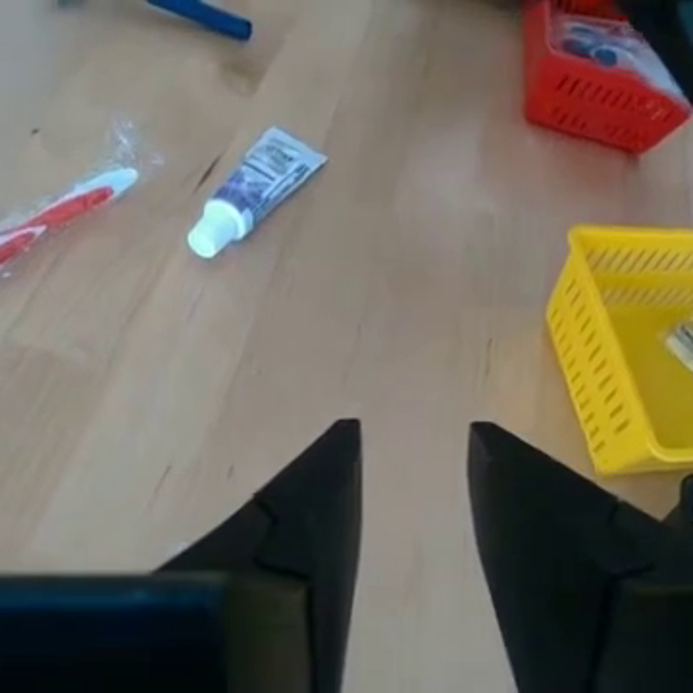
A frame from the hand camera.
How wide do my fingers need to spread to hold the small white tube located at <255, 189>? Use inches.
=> 1.1 inches or so.
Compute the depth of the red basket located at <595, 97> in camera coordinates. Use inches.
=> Maybe 14.9 inches.
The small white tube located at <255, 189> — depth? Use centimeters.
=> Somewhere near 30.8 centimeters.
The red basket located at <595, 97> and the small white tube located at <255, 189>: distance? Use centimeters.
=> Around 22.0 centimeters, point to point.
